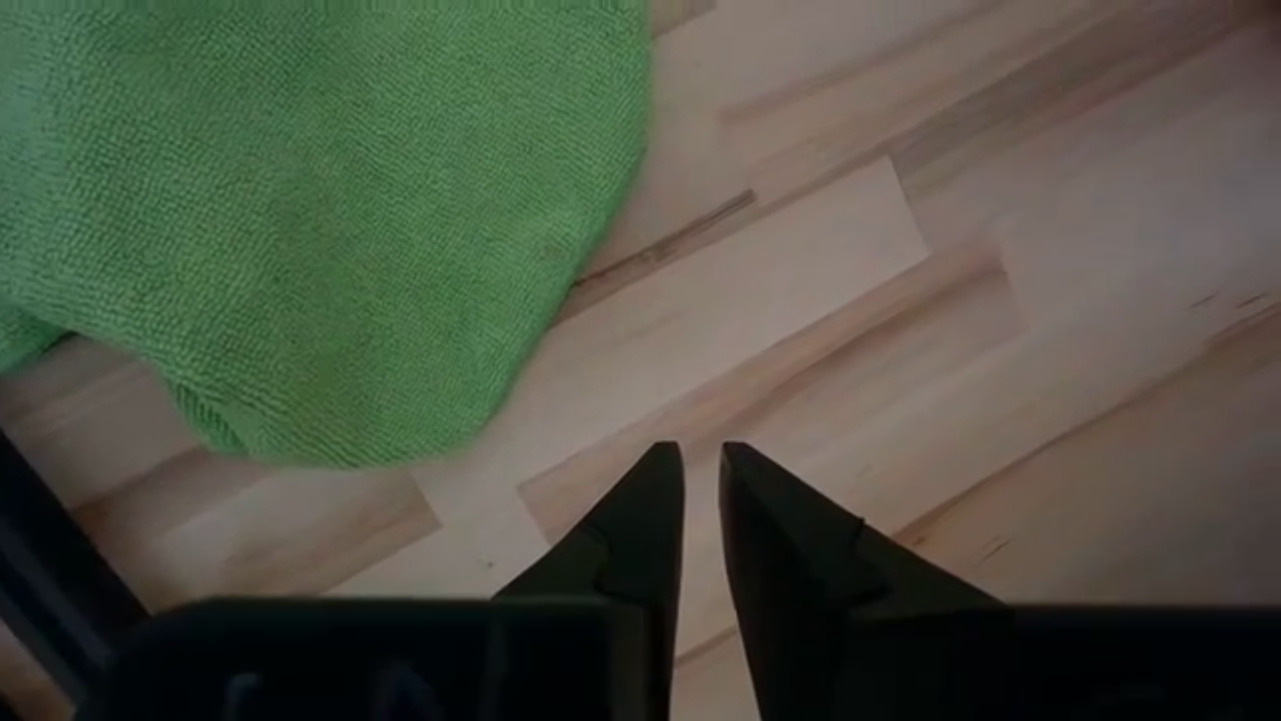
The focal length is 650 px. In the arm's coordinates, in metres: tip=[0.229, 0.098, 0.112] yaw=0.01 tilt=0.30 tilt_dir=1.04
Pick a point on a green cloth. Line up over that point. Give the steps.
Green cloth: at (301, 201)
Where the gripper would land: (619, 386)
Offset right in the picture ≈ -0.095 m
Offset up in the picture ≈ 0.060 m
Picture right, in the arm's axes = (cos(yaw), sin(yaw)) = (cos(0.01), sin(0.01)) = (1.000, 0.010)
Picture up, in the arm's axes = (-sin(yaw), cos(yaw)) = (-0.010, 1.000)
Move = offset right × picture right + offset up × picture up = -0.095 × (1.000, 0.010) + 0.060 × (-0.010, 1.000) = (-0.096, 0.059) m
Target = tip + move = (0.229, 0.098) + (-0.096, 0.059) = (0.133, 0.157) m
Length of the move = √((-0.096)² + 0.059²) = 0.113 m
Already lined up (within 0.02 m)? 0.113 ≥ 0.02, so no
